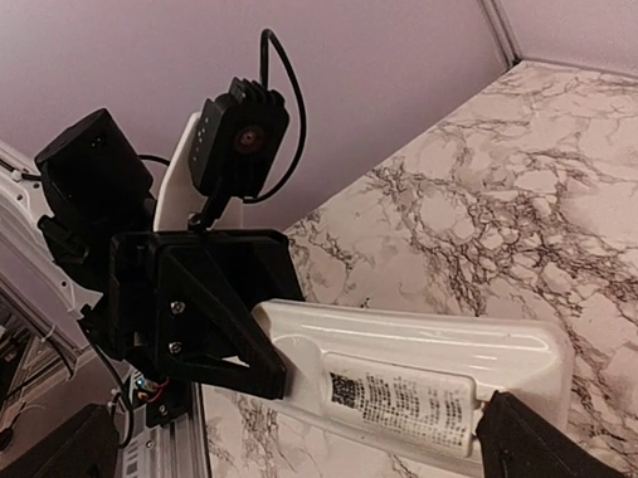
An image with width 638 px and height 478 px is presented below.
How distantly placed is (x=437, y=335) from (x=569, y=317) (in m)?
0.26

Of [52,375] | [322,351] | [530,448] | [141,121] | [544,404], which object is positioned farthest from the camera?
[52,375]

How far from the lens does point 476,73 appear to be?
747 millimetres

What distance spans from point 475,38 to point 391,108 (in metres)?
0.22

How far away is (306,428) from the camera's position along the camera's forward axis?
374 millimetres

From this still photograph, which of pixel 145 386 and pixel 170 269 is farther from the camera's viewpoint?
pixel 145 386

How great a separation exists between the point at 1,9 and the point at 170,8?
26.9 centimetres

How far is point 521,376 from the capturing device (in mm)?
99

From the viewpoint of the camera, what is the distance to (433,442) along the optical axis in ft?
0.37

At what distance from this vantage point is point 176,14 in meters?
0.56

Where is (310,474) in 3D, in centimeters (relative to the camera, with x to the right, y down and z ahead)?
(-0.5, 20.0, 33.2)

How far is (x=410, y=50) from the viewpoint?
0.69 m

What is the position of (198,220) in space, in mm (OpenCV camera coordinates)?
(-62, -9, 217)

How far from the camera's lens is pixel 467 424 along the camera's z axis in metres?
0.11

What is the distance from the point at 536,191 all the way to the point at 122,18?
0.60m

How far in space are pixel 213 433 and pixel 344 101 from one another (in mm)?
533

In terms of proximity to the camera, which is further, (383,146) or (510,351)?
(383,146)

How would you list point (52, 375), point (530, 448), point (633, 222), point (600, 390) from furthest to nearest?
point (52, 375)
point (633, 222)
point (600, 390)
point (530, 448)

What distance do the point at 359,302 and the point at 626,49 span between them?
20.71 inches

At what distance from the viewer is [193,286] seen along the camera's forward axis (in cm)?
17.8

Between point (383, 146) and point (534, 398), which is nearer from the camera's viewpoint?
point (534, 398)

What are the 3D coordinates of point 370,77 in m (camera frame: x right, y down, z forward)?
(0.089, -0.268, 0.688)

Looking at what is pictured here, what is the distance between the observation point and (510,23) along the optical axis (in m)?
0.69
